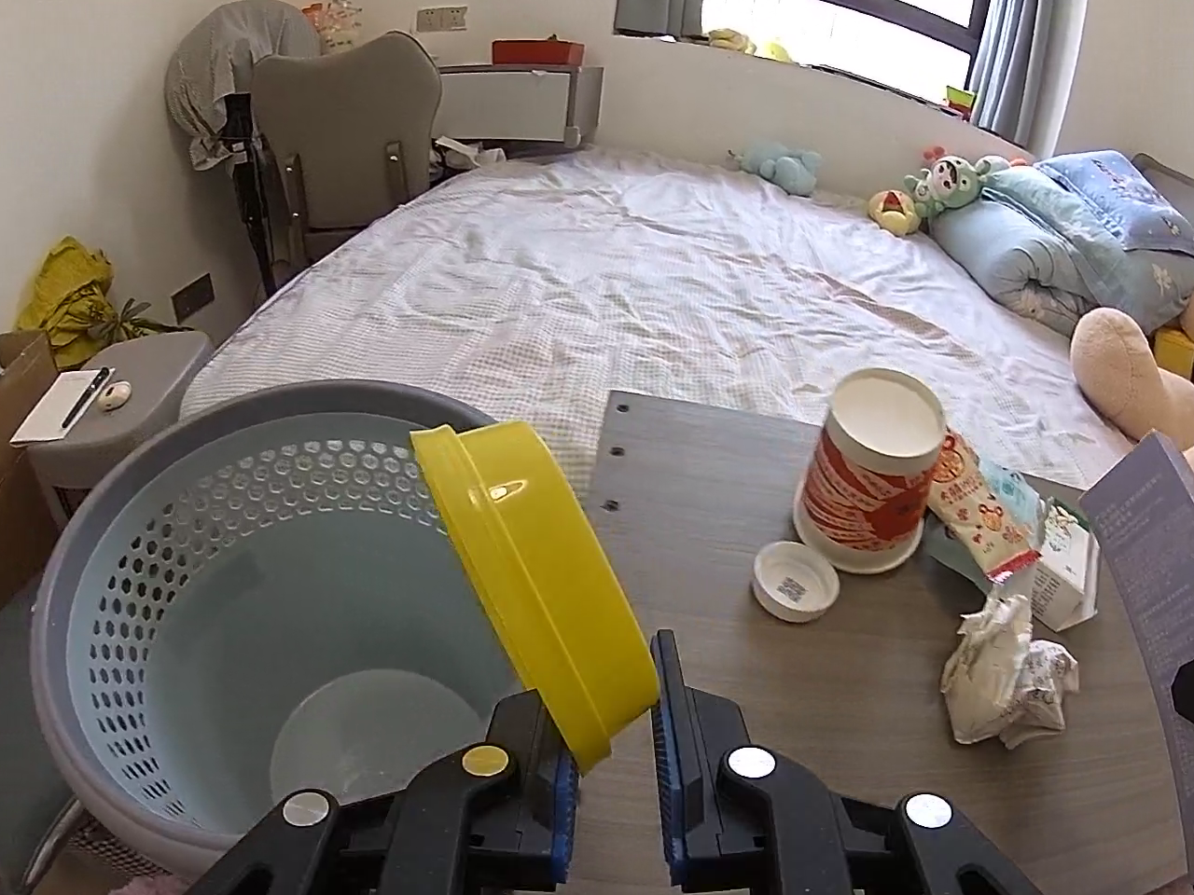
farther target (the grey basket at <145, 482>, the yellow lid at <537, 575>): the grey basket
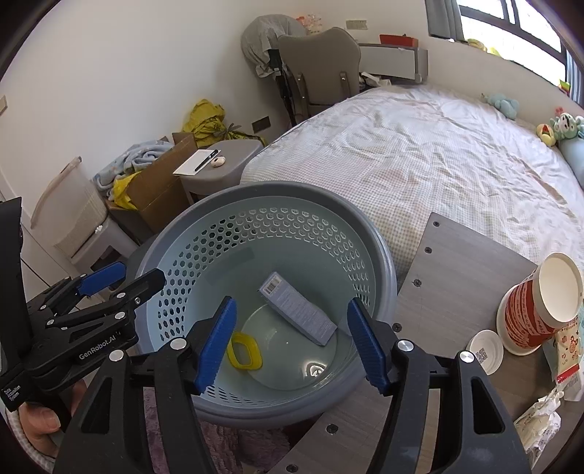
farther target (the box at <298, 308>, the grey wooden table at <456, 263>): the box
